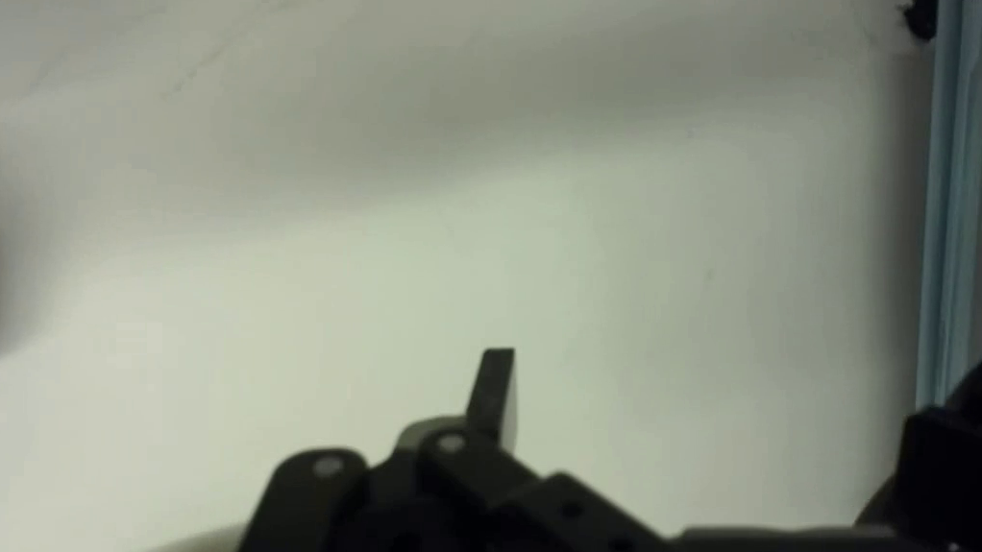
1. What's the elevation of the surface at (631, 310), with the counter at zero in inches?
about 0.0 inches
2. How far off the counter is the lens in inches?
about 9.7 inches
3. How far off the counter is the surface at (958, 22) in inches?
about 1.0 inches
